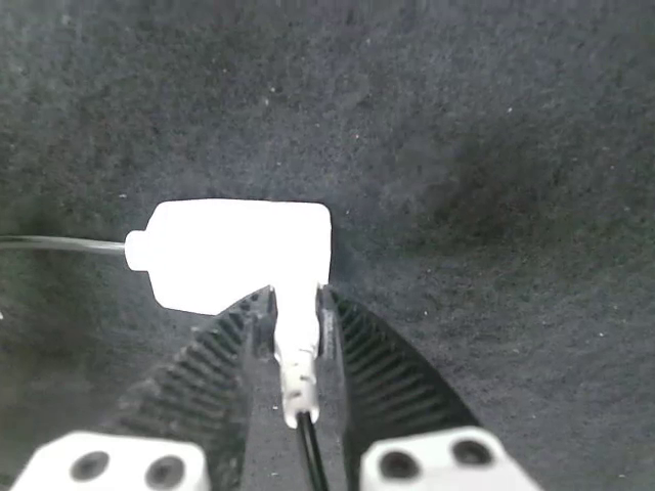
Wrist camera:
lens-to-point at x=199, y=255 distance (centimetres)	13.2
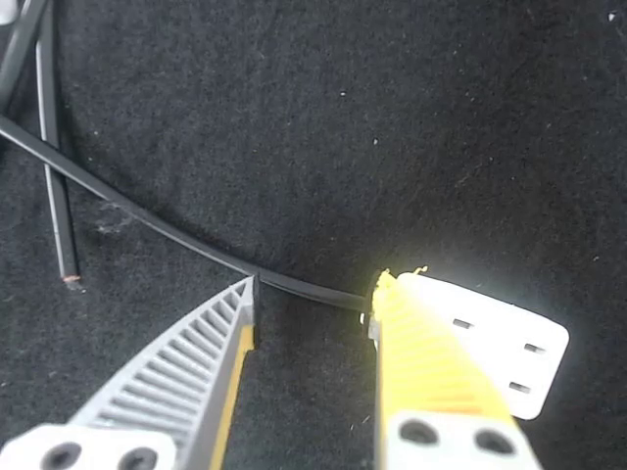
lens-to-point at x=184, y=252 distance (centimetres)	13.7
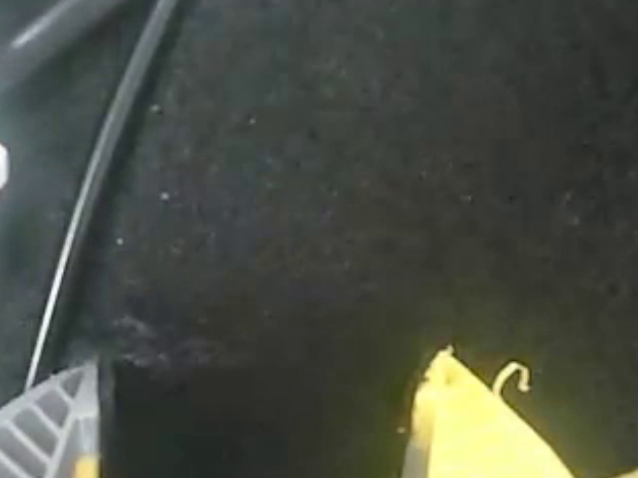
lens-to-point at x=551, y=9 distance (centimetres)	11.7
